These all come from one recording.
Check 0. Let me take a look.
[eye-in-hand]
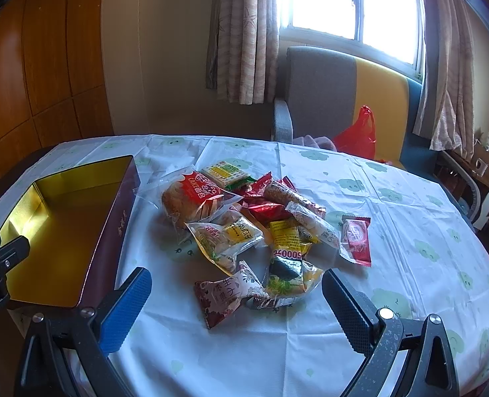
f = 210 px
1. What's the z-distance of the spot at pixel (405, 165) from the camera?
Roughly 37.6 inches from the viewpoint.
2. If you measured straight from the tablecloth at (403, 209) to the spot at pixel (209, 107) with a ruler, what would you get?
~52.6 inches
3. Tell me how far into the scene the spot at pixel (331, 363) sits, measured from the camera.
5.2 inches from the camera.
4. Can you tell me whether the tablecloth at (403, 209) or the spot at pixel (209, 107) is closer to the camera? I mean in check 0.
The tablecloth at (403, 209), it seems.
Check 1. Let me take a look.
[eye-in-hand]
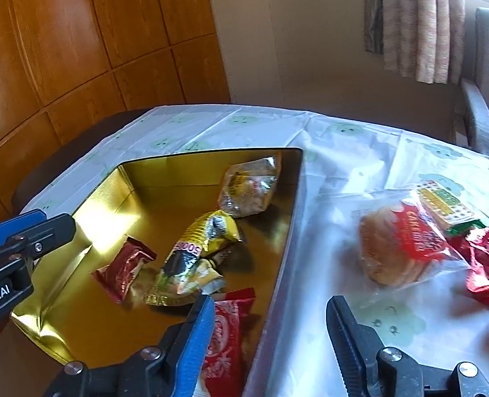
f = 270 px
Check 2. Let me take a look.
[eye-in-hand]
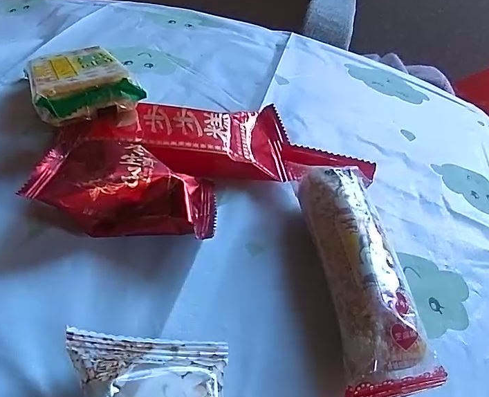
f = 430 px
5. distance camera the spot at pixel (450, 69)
It's 34.4 inches away.
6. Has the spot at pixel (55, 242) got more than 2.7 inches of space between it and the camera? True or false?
true
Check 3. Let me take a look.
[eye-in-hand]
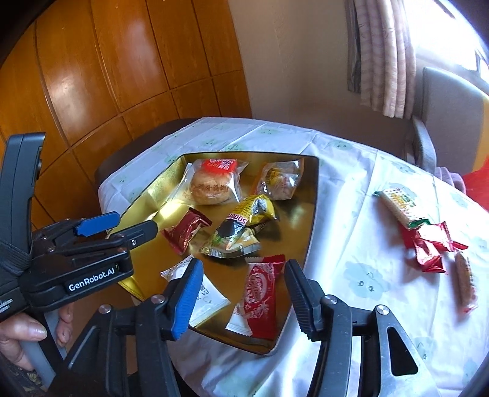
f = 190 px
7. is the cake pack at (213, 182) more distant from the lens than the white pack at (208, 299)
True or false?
true
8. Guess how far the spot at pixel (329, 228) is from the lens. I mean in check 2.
About 6.4 inches from the camera.
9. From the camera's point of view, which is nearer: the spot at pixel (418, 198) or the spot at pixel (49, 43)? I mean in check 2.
It's the spot at pixel (418, 198).
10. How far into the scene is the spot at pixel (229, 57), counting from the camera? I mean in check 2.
12.1 inches.
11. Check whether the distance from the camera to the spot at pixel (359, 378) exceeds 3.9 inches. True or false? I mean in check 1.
false
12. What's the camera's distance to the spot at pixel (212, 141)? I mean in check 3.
That's 20.3 inches.
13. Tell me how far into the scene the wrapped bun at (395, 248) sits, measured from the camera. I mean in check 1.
Approximately 7.1 inches.
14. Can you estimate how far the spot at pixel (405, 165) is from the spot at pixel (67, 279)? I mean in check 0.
It's about 58.1 inches.
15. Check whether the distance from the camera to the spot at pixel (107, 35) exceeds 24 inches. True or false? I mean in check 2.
false
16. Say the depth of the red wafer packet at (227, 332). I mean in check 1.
Roughly 6.9 inches from the viewpoint.
